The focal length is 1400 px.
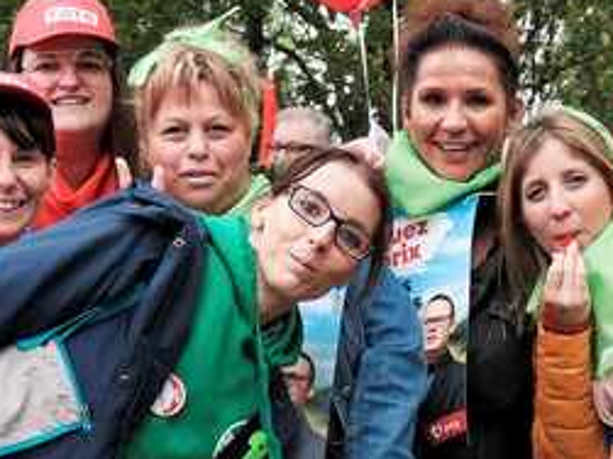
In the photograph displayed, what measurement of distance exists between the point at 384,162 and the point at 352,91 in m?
13.3

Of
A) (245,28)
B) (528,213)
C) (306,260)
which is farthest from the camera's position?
(245,28)

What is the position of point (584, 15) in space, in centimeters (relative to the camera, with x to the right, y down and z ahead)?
(381, -293, 1887)

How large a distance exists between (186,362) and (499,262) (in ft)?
3.51

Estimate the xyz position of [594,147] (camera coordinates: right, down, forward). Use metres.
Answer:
(0.67, -0.19, 3.20)

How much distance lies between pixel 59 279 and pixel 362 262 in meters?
0.68

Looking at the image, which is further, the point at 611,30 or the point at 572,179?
the point at 611,30

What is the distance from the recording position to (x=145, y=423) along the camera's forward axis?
260cm

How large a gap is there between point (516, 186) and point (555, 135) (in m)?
0.15

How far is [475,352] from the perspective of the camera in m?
3.38

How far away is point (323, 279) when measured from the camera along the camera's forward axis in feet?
9.06

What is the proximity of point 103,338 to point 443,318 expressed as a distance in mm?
1074

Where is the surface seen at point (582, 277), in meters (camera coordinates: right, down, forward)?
(0.59, 0.10, 2.97)

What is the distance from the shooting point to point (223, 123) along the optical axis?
327cm

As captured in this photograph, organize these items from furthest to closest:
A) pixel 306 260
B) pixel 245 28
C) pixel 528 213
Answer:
1. pixel 245 28
2. pixel 528 213
3. pixel 306 260

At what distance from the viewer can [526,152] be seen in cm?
323

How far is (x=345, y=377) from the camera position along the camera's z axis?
325 centimetres

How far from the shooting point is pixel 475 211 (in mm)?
3413

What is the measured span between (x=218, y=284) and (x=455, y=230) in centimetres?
91

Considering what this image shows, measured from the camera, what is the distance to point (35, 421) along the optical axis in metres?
2.46

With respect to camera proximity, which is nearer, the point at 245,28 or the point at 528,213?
the point at 528,213

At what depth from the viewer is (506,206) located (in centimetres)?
326

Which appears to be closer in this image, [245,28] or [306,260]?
[306,260]
